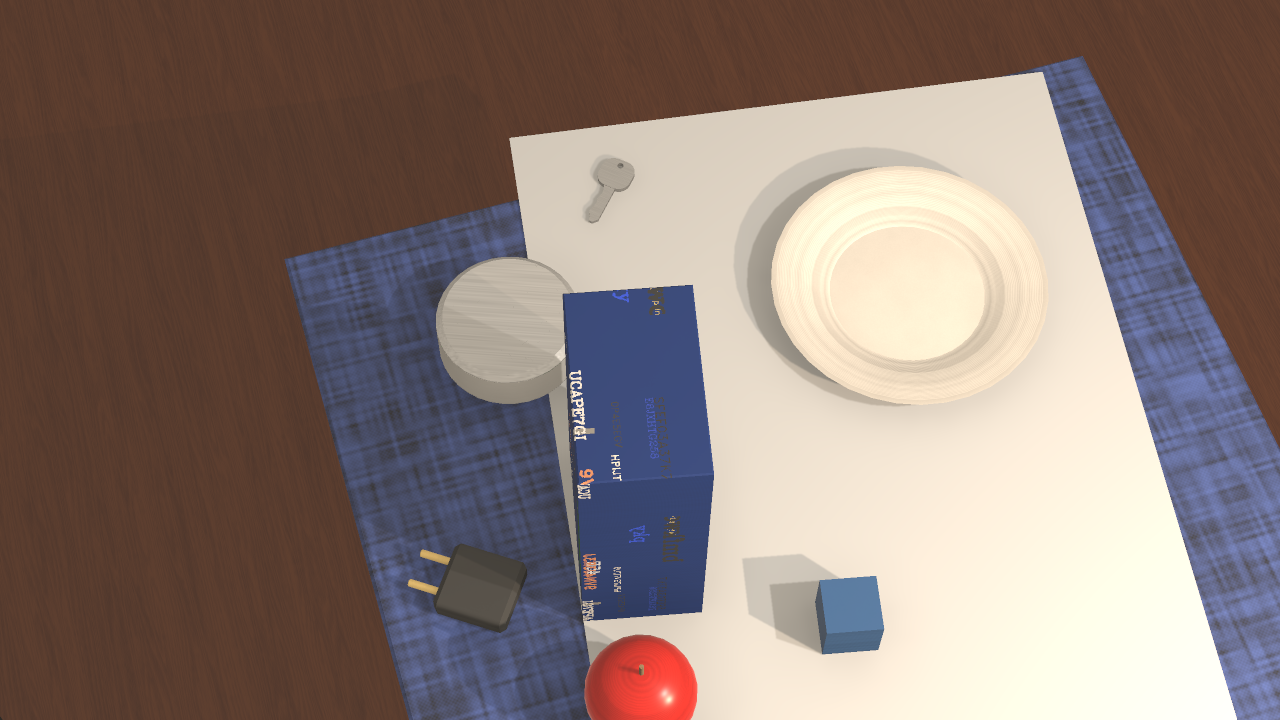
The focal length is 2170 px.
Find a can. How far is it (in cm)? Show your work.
Pixel: (504, 330)
Opposite edges: (495, 402), (509, 257)
Apparent size = sqrt((509 - 495)^2 + (402 - 257)^2) = 146 px
Physical size ≈ 8.7 cm
Depth = focal length * physical size / apparent size = 2170 * 8.7 / 146 = 129.3 cm
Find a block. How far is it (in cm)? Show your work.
Pixel: (849, 615)
Opposite edges: (846, 578), (852, 651)
Apparent size = sqrt((852 - 846)^2 + (651 - 578)^2) = 73 px
Physical size ≈ 4.1 cm
Depth = focal length * physical size / apparent size = 2170 * 4.1 / 73 = 121.9 cm
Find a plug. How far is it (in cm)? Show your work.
Pixel: (476, 586)
Opposite edges: (455, 618), (477, 548)
Apparent size = sqrt((477 - 455)^2 + (618 - 548)^2) = 73 px
Physical size ≈ 4.2 cm
Depth = focal length * physical size / apparent size = 2170 * 4.2 / 73 = 124.8 cm
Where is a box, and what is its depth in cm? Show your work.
Pixel: (638, 450)
Opposite edges: (570, 457), (710, 447)
Apparent size = sqrt((710 - 570)^2 + (457 - 447)^2) = 140 px
Physical size ≈ 6.9 cm
Depth = focal length * physical size / apparent size = 2170 * 6.9 / 140 = 107.0 cm
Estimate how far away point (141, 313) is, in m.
2.268
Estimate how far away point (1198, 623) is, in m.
1.217
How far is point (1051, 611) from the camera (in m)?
1.220
